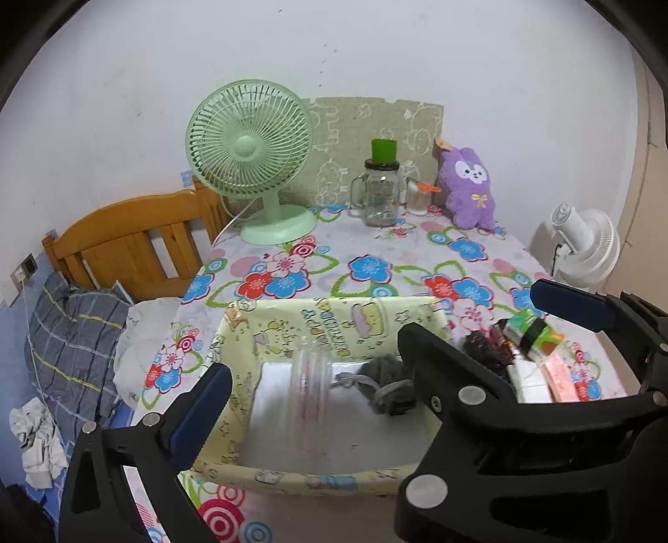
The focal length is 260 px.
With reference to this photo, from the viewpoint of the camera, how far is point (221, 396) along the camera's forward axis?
0.311 feet

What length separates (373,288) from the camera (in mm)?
387

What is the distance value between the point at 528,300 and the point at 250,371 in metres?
0.432

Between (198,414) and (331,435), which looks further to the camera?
(331,435)

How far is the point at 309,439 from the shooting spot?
0.195m

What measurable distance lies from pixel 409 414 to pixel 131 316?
2.253 feet

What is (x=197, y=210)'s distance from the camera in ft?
1.896

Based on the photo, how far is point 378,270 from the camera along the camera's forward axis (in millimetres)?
420

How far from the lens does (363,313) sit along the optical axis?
229 millimetres

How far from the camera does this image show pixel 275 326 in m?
0.240

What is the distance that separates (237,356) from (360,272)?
0.254 meters

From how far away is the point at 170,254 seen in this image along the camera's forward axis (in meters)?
0.664

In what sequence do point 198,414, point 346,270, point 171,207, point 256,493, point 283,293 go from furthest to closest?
point 171,207
point 346,270
point 283,293
point 256,493
point 198,414

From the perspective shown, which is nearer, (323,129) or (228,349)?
(228,349)

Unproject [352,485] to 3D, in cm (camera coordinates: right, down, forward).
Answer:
(0.8, 10.5, 11.0)

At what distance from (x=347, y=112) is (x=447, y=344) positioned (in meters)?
0.602

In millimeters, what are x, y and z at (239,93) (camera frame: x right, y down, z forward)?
(-147, -301, 283)
